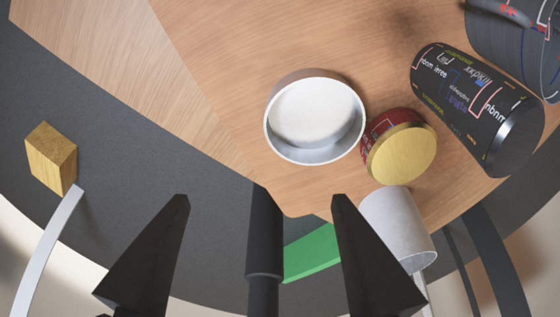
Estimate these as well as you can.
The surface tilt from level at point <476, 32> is 87 degrees.
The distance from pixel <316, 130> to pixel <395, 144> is 8 centimeters.
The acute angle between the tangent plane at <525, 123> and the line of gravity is 90 degrees.
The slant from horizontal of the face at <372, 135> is 90 degrees.
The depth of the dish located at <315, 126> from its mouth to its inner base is 2 centimeters.
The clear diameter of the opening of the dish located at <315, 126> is 9 centimeters.
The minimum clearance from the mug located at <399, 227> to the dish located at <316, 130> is 11 centimeters.
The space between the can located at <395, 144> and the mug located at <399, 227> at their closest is 4 centimeters.
